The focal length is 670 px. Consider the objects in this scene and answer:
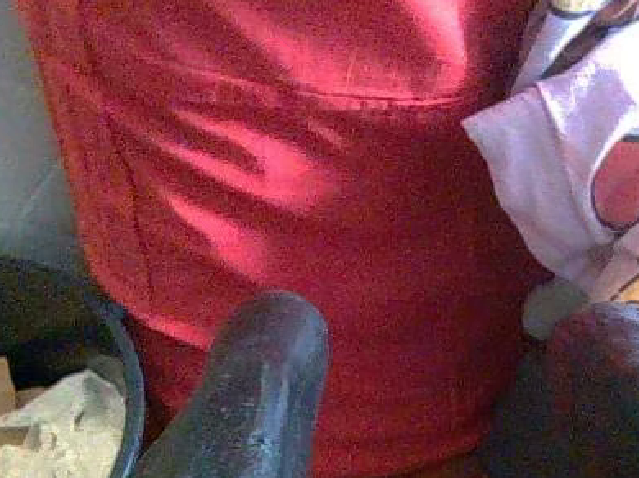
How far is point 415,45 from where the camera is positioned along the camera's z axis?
0.360 m

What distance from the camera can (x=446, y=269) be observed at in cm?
50.4

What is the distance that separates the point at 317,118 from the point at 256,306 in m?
0.296

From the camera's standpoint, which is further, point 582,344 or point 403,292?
point 403,292

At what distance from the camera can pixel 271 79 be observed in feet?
1.161

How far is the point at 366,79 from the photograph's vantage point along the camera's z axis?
1.208 ft

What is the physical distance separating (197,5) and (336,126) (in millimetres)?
105

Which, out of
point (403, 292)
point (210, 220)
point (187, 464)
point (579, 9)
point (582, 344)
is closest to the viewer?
point (187, 464)

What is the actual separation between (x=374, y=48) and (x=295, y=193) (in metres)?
0.107

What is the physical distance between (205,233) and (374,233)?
11.3 cm

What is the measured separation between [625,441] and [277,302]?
1.99 inches

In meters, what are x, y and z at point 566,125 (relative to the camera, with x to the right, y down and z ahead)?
(0.142, -0.066, 0.378)

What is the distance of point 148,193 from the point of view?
0.408 metres

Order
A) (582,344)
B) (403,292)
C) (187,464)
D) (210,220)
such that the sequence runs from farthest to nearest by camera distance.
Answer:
(403,292) > (210,220) > (582,344) > (187,464)

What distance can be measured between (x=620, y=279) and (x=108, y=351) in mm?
360

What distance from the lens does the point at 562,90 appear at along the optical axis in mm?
377

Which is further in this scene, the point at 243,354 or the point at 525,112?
the point at 525,112

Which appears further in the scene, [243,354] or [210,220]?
[210,220]

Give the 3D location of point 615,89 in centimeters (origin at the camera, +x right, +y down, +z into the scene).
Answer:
(16.7, -8.5, 36.8)

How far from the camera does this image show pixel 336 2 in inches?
12.77

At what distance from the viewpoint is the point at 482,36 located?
0.383 m

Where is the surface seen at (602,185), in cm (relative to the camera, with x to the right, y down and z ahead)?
(17.0, -3.2, 38.8)

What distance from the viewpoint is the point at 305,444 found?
76mm
